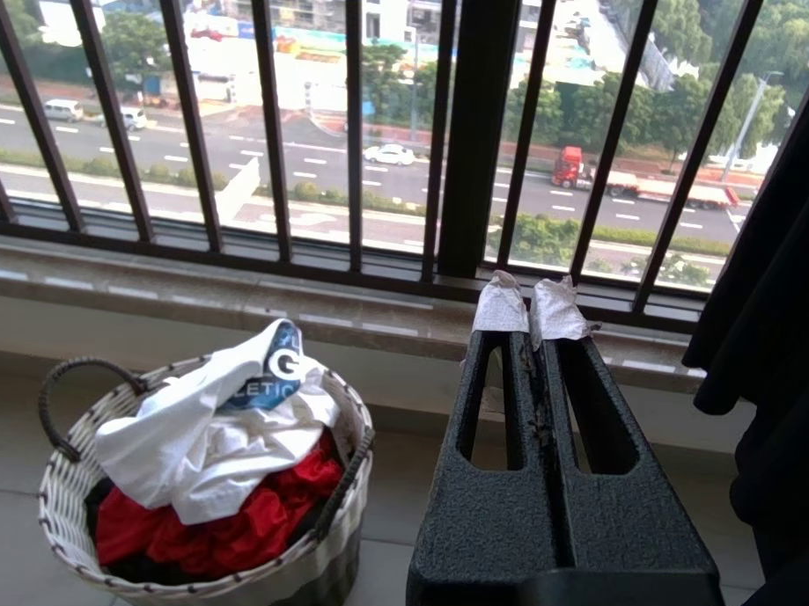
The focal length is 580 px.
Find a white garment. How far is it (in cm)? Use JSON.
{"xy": [187, 456], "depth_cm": 60.5}
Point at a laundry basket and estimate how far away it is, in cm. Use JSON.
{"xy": [297, 587], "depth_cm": 68.5}
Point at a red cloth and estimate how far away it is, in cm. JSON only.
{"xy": [226, 546], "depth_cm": 60.3}
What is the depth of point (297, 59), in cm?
85.8
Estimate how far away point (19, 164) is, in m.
1.01
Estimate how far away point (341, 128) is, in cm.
93.0
